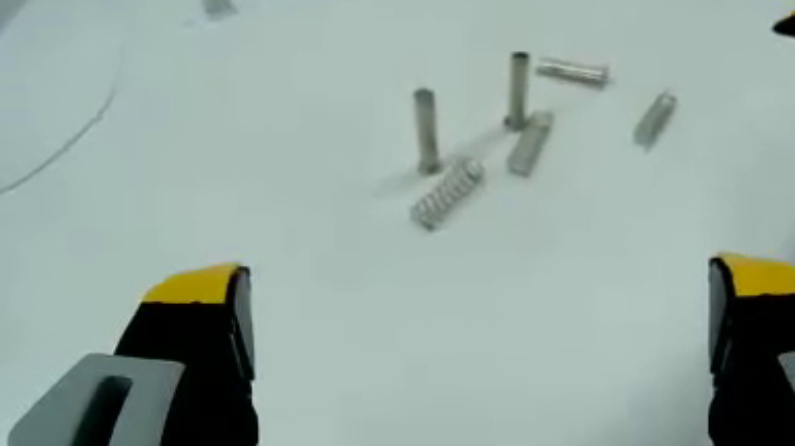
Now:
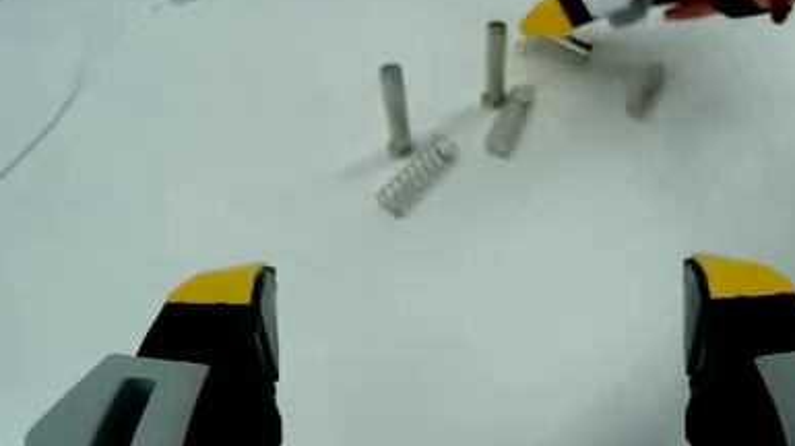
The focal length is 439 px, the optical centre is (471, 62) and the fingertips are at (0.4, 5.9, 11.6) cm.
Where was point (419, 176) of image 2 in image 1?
[450, 194]
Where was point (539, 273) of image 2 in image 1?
[558, 283]
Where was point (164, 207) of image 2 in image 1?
[196, 215]
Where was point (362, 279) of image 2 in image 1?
[393, 287]
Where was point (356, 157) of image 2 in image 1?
[386, 175]
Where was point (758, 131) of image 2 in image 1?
[764, 151]
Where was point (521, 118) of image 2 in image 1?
[541, 141]
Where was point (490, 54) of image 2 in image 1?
[513, 82]
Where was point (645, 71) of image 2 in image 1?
[658, 98]
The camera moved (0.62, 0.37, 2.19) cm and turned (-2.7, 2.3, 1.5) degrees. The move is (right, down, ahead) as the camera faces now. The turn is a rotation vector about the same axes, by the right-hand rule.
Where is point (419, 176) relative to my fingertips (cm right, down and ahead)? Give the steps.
In image 1: (450, 194)
Lens distortion: too large to triangulate
Depth ≈ 23.3 cm
Right of the camera ≈ -2.9 cm
Down from the camera ≈ 6.3 cm
From the fingertips = (right, down, depth) − fingertips = (-2.9, 6.3, 23.3) − (0.4, 5.9, 11.6) = (-3.3, 0.4, 11.7) cm
Between the fingers? no
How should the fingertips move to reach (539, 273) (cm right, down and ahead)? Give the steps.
In image 1: (558, 283)
Lens distortion: too large to triangulate
Depth ≈ 18.6 cm
Right of the camera ≈ 3.2 cm
Down from the camera ≈ 9.9 cm
From the fingertips = (right, down, depth) − fingertips = (3.2, 9.9, 18.6) − (0.4, 5.9, 11.6) = (2.8, 4.0, 7.0) cm
Between the fingers? no
